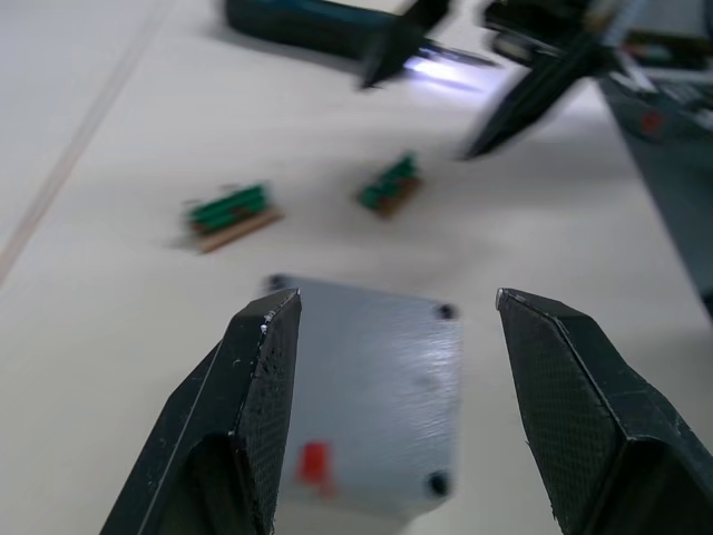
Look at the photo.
(1) Work out which of point [338, 482] and the lid near [374, 379] is closer to the camera. Tell me briefly.
Solution: Measured from the camera, the closer of point [338, 482] and the lid near [374, 379] is point [338, 482].
(2) Work out which of point [234, 508] and point [445, 312] is closer to the camera. Tell me briefly.
Solution: Measured from the camera, the closer of point [234, 508] and point [445, 312] is point [234, 508].
(3) Work out which of point [408, 367] and point [198, 388] is closer to the camera. Tell me briefly.
Solution: Measured from the camera, the closer of point [408, 367] and point [198, 388] is point [198, 388].
(4) Work out which of point [412, 17] and point [344, 449] is closer to the camera. Tell me briefly.
Solution: Measured from the camera, the closer of point [412, 17] and point [344, 449] is point [344, 449].
(5) I need the actual distance from point [408, 367] to point [198, 388], not the on-screen one. Tell me briefly.
Solution: A string stretched from point [408, 367] to point [198, 388] would measure 10.3 cm.
(6) Give me the direct distance from point [338, 482] to the lid near [374, 379]. Tell me briefly.
Solution: A straight line from point [338, 482] to the lid near [374, 379] would be 3.5 cm long.
(7) How distant is point [344, 449] from point [412, 17]? Tell me briefly.
Solution: Between point [412, 17] and point [344, 449], the distance is 22.0 cm.
(8) Estimate how far point [234, 508] lies from point [445, 312] in the physical scene. Tell me briefly.
Solution: The distance of point [445, 312] from point [234, 508] is about 12.2 cm.
